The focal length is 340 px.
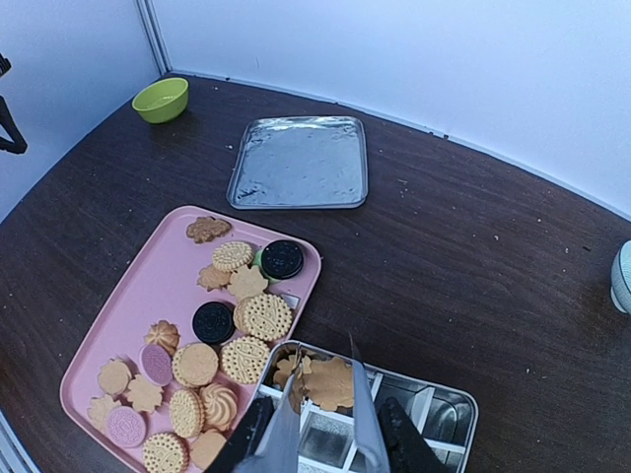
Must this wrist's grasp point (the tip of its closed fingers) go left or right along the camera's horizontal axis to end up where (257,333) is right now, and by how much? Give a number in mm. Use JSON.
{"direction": "left", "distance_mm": 63}

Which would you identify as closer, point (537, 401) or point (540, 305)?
point (537, 401)

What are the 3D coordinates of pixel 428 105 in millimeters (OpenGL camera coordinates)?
(179, 212, -509)

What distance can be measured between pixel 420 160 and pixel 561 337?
31.3 cm

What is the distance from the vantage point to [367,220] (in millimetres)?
411

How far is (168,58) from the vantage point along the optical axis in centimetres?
70.8

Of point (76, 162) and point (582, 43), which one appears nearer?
point (582, 43)

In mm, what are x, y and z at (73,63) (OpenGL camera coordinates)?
(-522, 359, -507)

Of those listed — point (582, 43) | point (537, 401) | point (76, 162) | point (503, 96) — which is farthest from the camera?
point (76, 162)

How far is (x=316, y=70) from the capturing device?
0.561m

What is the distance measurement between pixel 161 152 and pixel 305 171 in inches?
10.20

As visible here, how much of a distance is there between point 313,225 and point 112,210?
30.8cm

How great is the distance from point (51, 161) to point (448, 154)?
2.549 feet

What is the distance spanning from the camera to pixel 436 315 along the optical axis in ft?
1.095

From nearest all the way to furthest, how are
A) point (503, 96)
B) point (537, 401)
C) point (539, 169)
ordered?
point (537, 401), point (503, 96), point (539, 169)

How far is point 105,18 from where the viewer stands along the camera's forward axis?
0.523 meters

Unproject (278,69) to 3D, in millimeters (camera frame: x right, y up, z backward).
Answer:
(-82, 322, -598)

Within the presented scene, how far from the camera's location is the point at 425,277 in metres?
0.362

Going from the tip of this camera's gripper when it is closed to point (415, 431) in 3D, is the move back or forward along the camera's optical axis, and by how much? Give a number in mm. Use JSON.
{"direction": "back", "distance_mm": 23}

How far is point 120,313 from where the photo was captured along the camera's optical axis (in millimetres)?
340

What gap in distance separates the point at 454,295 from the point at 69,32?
830 millimetres

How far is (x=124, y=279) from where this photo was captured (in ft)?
1.176

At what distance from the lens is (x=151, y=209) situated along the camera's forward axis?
0.437m

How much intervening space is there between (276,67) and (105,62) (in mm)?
405

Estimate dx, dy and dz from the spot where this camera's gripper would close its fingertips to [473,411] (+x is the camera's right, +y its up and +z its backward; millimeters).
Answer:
(124, -91, -136)

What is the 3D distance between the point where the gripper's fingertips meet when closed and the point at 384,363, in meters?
0.236

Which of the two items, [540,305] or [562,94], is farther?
[562,94]
